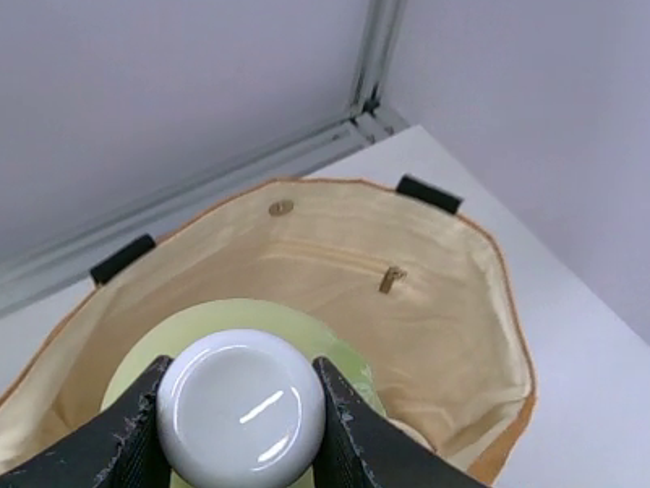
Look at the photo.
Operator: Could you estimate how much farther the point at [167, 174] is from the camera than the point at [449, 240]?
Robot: About 0.384 m
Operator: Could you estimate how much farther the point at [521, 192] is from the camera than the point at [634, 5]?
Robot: About 0.182 m
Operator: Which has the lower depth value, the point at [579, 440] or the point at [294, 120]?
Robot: The point at [579, 440]
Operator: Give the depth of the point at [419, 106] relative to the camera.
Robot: About 0.806 m
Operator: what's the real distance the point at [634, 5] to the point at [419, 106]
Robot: About 0.299 m
